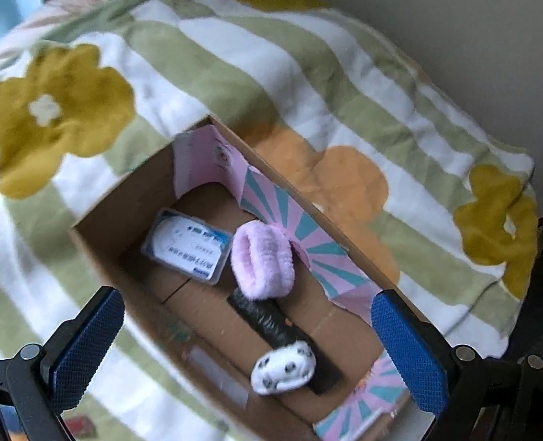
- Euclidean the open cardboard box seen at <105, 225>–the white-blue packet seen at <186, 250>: 79 millimetres
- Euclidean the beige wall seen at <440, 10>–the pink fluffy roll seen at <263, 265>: 564 millimetres
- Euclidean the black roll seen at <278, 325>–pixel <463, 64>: 580 millimetres
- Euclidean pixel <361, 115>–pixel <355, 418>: 374 millimetres
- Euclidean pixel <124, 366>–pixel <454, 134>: 577 millimetres
